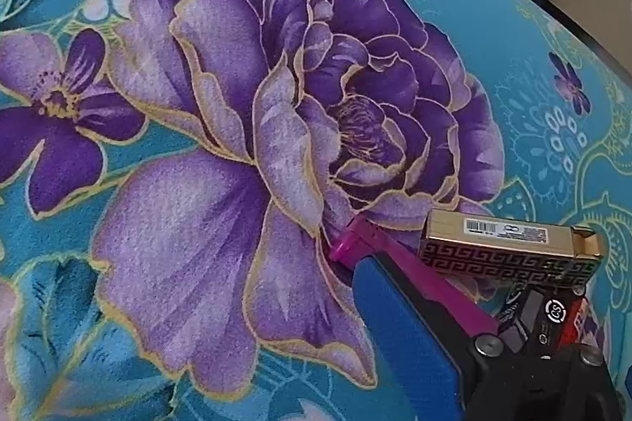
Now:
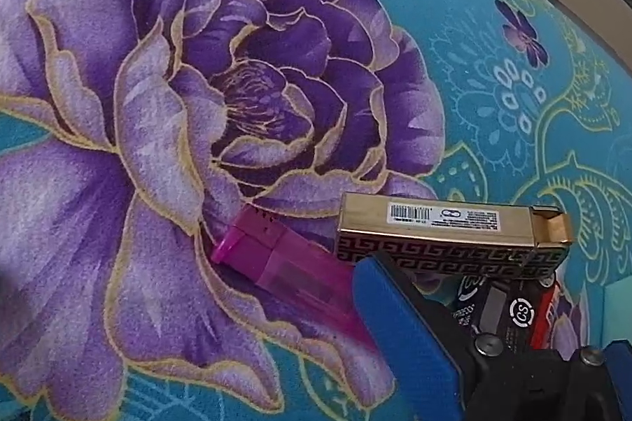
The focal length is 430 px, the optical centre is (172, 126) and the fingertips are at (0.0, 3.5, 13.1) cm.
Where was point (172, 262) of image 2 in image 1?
[299, 259]
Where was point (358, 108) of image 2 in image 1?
[438, 142]
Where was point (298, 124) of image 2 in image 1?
[394, 152]
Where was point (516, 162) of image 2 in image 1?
[559, 197]
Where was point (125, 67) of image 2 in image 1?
[260, 92]
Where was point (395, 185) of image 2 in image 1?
[464, 208]
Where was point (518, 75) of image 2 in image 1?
[564, 122]
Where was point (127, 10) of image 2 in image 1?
[257, 42]
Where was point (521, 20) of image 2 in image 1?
[569, 72]
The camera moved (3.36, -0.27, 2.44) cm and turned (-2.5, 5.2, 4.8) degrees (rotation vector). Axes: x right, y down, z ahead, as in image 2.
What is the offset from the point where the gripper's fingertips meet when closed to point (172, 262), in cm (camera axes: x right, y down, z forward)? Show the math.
In image 1: (299, 259)
Lens distortion: too large to triangulate
Depth by eye ≈ 11.7 cm
Right of the camera = (x − centre x) × depth ÷ focal length = (172 − 172) × 11.7 ÷ 430 = 0.0 cm
Down from the camera = (y − centre y) × depth ÷ focal length = (262 − 126) × 11.7 ÷ 430 = 3.7 cm
Offset = (right, down, depth) − fingertips = (0.0, 3.7, 11.7) − (0.0, 3.5, 13.1) = (0.0, 0.2, -1.4) cm
Between the fingers? yes
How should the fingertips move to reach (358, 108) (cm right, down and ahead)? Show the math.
In image 1: (438, 142)
Lens distortion: too large to triangulate
Depth by eye ≈ 15.3 cm
Right of the camera ≈ 7.1 cm
Down from the camera ≈ -0.7 cm
Offset = (right, down, depth) − fingertips = (7.1, -0.7, 15.3) − (0.0, 3.5, 13.1) = (7.1, -4.2, 2.2) cm
Between the fingers? no
